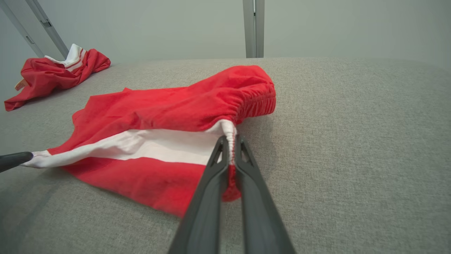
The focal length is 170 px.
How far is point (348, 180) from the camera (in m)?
0.158
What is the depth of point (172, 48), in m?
0.714
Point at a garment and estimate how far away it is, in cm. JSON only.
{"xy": [49, 74], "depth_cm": 33.5}
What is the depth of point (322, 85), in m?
0.270
